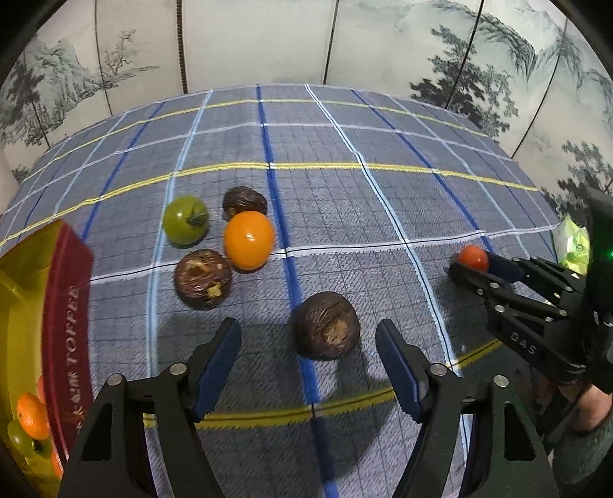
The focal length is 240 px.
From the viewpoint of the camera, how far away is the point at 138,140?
25.5 centimetres

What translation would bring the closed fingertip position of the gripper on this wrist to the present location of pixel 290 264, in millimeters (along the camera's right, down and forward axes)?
(-12, -31, 36)

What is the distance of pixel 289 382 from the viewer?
12.3 cm

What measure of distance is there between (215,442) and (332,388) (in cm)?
7.8

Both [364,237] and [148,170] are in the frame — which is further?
[148,170]

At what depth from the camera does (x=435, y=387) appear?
64 mm

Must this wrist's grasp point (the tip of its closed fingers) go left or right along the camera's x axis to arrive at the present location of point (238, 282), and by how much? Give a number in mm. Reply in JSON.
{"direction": "left", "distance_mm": 46}

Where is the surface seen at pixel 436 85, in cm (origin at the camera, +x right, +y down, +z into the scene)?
(48.8, -65.6, 60.7)

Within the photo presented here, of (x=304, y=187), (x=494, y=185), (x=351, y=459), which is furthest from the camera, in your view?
(x=494, y=185)

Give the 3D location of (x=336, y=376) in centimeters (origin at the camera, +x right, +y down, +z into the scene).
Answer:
(1.8, 7.0, 12.7)

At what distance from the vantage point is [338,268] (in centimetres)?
16.9

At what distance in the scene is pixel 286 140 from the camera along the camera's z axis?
0.855 ft

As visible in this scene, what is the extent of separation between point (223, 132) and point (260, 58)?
574 mm

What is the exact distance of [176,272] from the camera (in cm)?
13.1

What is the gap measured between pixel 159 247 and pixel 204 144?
158mm

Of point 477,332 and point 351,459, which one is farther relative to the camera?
point 477,332

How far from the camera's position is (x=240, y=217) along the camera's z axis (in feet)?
0.48

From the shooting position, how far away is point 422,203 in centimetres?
22.4

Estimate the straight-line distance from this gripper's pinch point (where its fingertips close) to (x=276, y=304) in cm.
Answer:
2.8

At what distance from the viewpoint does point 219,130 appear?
268 millimetres

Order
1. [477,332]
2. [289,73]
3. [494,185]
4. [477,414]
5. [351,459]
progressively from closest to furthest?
[477,414]
[351,459]
[477,332]
[494,185]
[289,73]

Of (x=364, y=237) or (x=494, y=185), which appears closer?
(x=364, y=237)

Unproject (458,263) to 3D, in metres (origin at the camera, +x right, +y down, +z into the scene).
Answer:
(0.124, 0.004, 0.166)

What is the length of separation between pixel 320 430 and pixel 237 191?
0.547 feet

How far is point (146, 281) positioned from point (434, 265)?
0.23 metres

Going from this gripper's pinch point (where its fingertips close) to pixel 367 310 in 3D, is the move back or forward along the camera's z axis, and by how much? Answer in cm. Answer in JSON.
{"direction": "forward", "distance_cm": 2.3}
